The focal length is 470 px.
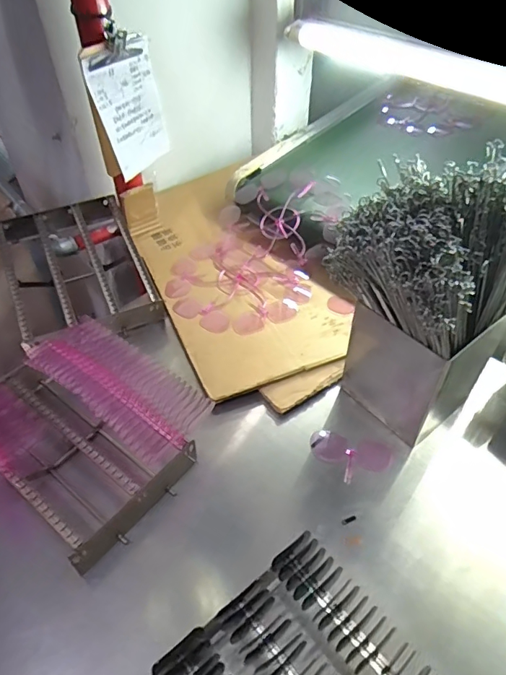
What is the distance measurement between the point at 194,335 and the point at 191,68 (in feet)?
1.976

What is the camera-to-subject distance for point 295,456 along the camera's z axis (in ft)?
2.814

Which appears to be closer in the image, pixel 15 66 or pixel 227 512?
pixel 227 512

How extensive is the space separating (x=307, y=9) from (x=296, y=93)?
17.6 centimetres

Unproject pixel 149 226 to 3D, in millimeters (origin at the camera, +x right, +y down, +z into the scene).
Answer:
(-228, -246, 1046)

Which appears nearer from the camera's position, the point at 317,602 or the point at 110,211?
the point at 317,602

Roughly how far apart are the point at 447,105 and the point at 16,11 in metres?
0.983

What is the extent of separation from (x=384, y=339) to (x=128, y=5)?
73.2 cm

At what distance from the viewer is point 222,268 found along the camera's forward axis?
3.330 feet

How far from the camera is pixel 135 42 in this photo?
0.813 m

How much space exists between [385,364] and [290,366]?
0.158 meters

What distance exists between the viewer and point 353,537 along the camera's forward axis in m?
0.634

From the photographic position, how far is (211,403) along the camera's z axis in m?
0.776

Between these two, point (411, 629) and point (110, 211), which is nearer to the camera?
point (411, 629)

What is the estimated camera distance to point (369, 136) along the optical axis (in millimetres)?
1143

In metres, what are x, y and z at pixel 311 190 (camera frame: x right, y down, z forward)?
(0.126, -0.316, 1.017)

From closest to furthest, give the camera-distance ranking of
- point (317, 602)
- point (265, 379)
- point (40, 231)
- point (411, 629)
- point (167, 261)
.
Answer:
point (317, 602) < point (411, 629) < point (265, 379) < point (40, 231) < point (167, 261)

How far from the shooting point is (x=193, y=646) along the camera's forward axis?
1.526 feet

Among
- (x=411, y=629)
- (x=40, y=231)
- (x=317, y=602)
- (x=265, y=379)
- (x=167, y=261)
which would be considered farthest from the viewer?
(x=167, y=261)

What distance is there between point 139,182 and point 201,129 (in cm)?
23.5

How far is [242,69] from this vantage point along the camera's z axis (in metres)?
1.121

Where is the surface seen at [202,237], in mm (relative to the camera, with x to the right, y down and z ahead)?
(-117, -233, 1100)

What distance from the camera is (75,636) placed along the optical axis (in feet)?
1.848
